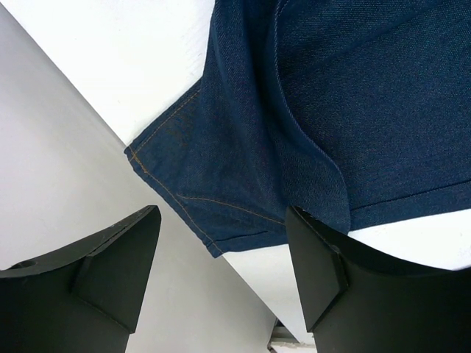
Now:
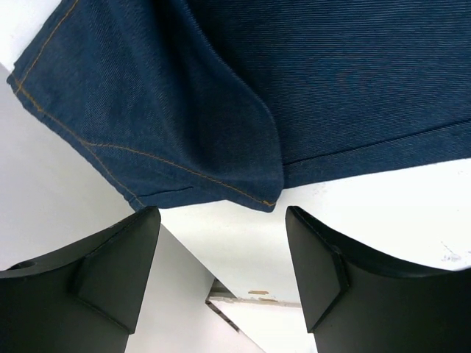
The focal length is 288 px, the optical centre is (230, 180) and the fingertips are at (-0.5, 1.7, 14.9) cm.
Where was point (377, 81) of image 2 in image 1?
[426, 143]
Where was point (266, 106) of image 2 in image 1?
[335, 164]
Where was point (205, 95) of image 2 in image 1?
[287, 158]
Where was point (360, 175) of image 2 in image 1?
[418, 217]
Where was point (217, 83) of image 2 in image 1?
[296, 149]
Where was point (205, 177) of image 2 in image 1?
[279, 223]
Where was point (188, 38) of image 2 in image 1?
[277, 117]
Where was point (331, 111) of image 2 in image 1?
[389, 166]
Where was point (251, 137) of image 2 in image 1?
[323, 189]
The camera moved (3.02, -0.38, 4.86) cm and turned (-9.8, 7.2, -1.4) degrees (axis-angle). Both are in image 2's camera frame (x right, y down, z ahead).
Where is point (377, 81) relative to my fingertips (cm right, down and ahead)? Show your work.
In image 1: (426, 143)
Lens distortion: small
Without the rotation = (426, 143) rotated by (9.8, -7.2, 1.4) degrees = (384, 100)
Parallax in y = 100 - 81 = 19 px
Pixels from centre = 100 - 180 = -80 px
Depth = (focal length * move down - pixels from centre * move ahead) / parallax = (288 * (-0.38) - (-80) * 4.86) / 19 = (-109.44 - (-388.8)) / 19 = 279.36 / 19 = 14.7 cm
Right of the camera = (x - centre x) * depth / focal length = (377 - 230) * 14.7 / 288 = 7.5 cm
Down from the camera = (y - centre y) * depth / focal length = (81 - 180) * 14.7 / 288 = -5.1 cm
From the fingertips = (right, down, depth) - fingertips = (7.5, -5.1, 14.7) - (-0.5, 1.7, 14.9) = (8.0, -6.8, -0.2) cm
Would closing now pinch that exact spot? no
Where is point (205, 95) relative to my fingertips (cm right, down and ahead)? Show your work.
In image 1: (287, 158)
Lens distortion: small
Without the rotation = (287, 158) rotated by (9.8, -7.2, 1.4) degrees = (252, 109)
Parallax in x = 252 - 205 = 47 px
Pixels from centre = 252 - 230 = 22 px
Depth = (focal length * move right - pixels from centre * move ahead) / parallax = (288 * 3.02 - 22 * 4.86) / 47 = (869.76 - 106.92) / 47 = 762.84 / 47 = 16.2 cm
Right of the camera = (x - centre x) * depth / focal length = (205 - 230) * 16.2 / 288 = -1.4 cm
Down from the camera = (y - centre y) * depth / focal length = (95 - 180) * 16.2 / 288 = -4.8 cm
From the fingertips = (right, down, depth) - fingertips = (-1.4, -4.8, 16.2) - (-0.5, 1.7, 14.9) = (-0.9, -6.5, 1.3) cm
Would closing now pinch that exact spot? no
